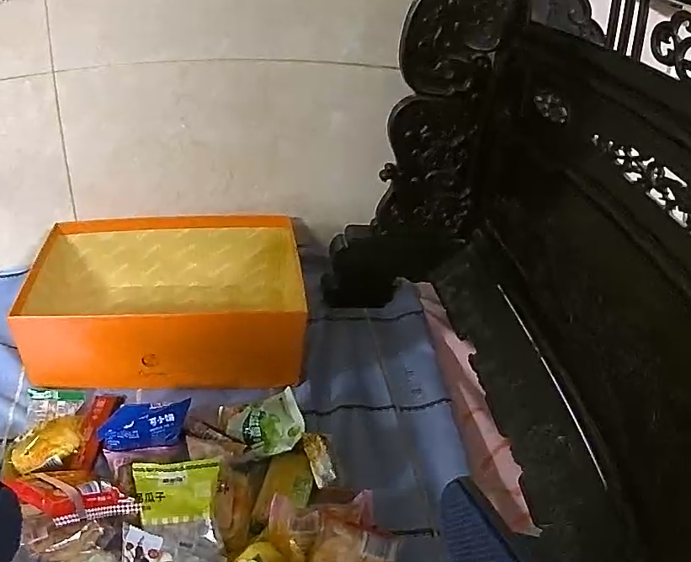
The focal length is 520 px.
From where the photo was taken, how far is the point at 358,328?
2.348 feet

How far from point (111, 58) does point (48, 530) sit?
21.86 inches

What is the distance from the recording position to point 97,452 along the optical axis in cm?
47.2

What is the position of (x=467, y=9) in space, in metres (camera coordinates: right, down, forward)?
(0.156, -0.314, 0.536)

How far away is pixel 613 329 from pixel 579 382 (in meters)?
0.07

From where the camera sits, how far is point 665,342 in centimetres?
36.5

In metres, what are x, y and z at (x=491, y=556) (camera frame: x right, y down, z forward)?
(0.032, 0.053, 0.090)

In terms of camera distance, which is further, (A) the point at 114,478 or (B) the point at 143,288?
(B) the point at 143,288

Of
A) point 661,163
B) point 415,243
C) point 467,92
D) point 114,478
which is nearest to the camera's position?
point 661,163

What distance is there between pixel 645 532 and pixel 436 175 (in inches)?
18.78

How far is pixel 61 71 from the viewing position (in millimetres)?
566

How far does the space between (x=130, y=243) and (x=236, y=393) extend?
0.27 metres

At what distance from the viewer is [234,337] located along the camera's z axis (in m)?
0.54

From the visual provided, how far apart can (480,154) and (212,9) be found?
37.9cm

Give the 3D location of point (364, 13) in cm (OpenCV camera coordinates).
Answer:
(4.0, -34.2, 60.5)

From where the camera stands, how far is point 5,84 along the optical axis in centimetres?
55.4

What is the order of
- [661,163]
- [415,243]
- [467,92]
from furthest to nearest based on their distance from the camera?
[415,243]
[467,92]
[661,163]

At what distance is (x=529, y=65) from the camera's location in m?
0.54

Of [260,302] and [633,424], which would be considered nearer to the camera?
[633,424]

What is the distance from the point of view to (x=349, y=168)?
0.73m

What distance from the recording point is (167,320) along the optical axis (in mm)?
510

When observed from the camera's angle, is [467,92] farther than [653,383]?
Yes

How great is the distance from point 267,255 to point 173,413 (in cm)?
32.2
